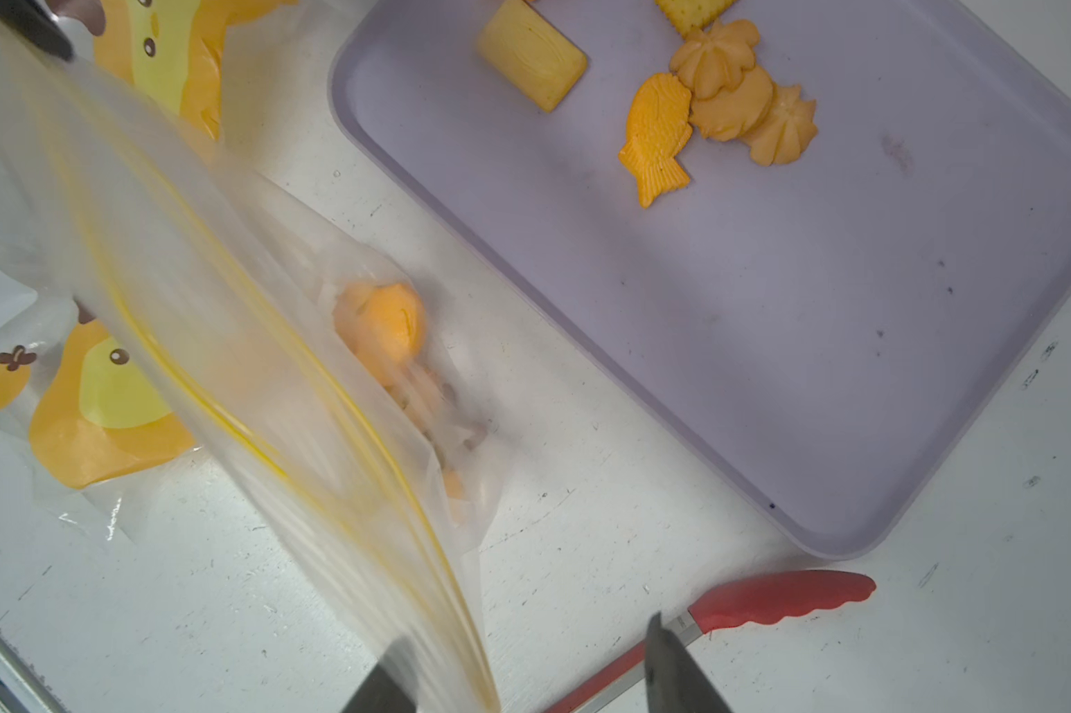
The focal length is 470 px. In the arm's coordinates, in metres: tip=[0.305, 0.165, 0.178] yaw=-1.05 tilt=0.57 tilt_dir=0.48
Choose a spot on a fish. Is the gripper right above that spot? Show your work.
Fish: at (656, 140)
Spot straight below the gripper: (489, 526)
Offset right in the picture ≈ 0.091 m
Offset up in the picture ≈ 0.204 m
Picture right, in the arm's axes = (cos(yaw), sin(yaw)) = (cos(-1.05), sin(-1.05)) = (0.498, -0.867)
Picture up, in the arm's axes = (-sin(yaw), cos(yaw)) = (0.867, 0.498)
Move = offset right × picture right + offset up × picture up = 0.091 × (0.498, -0.867) + 0.204 × (0.867, 0.498) = (0.222, 0.023) m
Goal = tip + move = (0.305, 0.165) + (0.222, 0.023) = (0.527, 0.188) m
Length of the move = √(0.222² + 0.023²) = 0.223 m
Lined up (within 0.02 m)? 0.223 ≥ 0.02, so no
